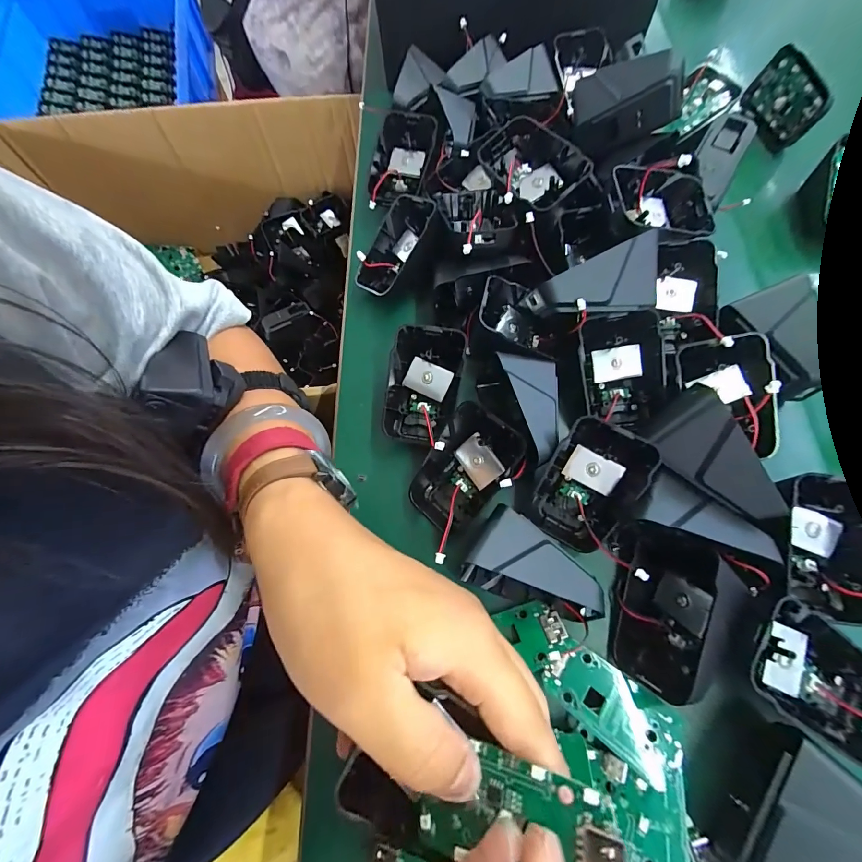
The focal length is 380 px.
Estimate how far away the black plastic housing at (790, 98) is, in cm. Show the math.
Edges: (758, 134), (820, 75)
Real size ≈ 7.0 cm
Size in pixels = √((820 − 758)² + (134 − 75)²) = 86 px
Distance = focal length × real size / size in pixels = 380 × 7.0 / 86 = 30.9 cm
